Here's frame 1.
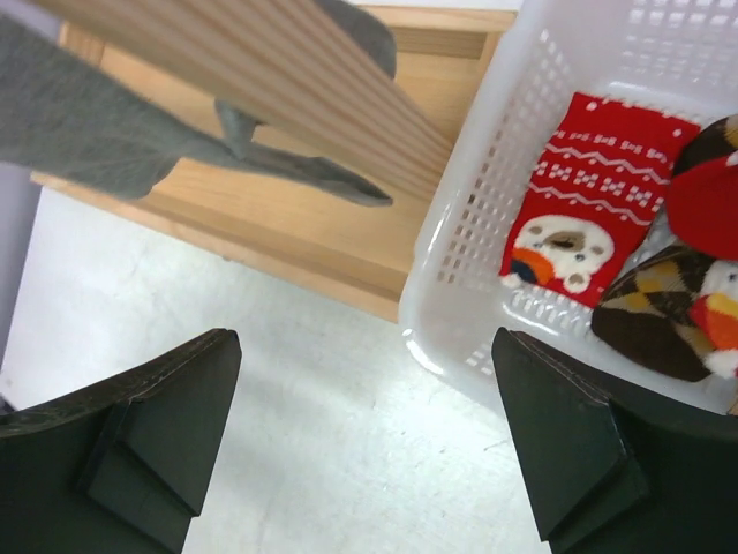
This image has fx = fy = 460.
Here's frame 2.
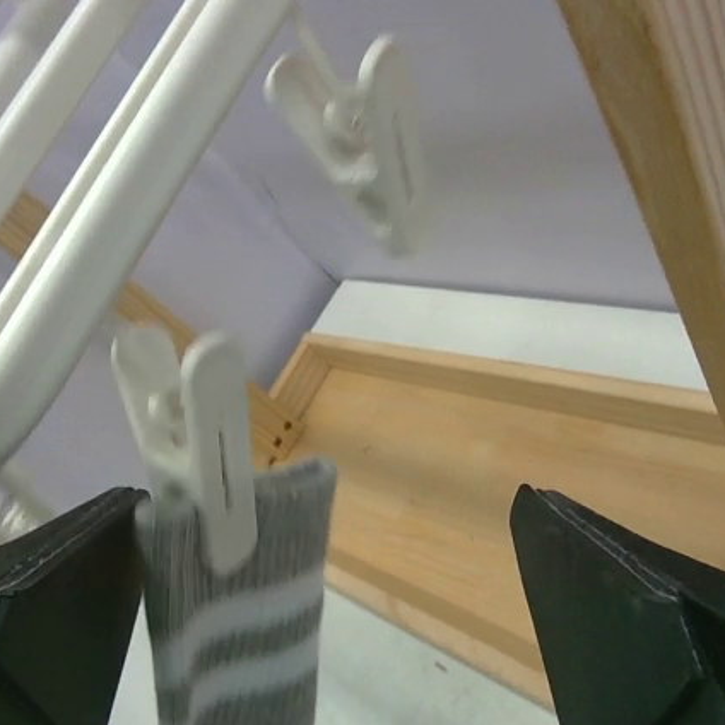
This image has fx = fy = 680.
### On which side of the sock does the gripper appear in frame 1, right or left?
Left.

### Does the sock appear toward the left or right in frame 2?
Left.

